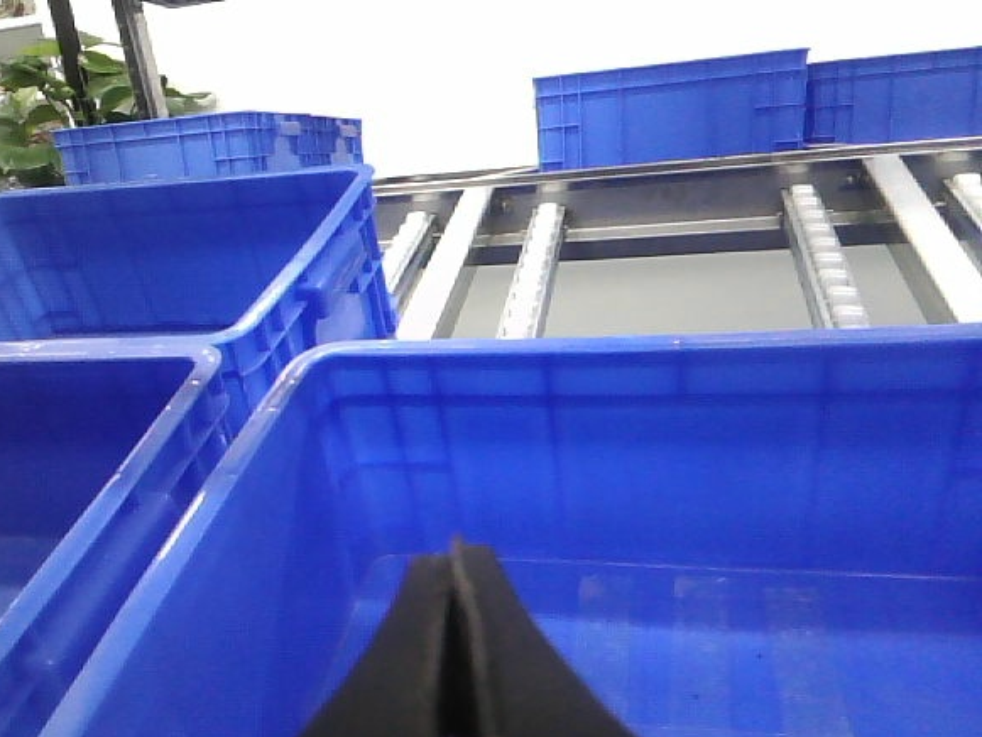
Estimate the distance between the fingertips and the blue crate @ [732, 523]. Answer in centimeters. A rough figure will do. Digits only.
40
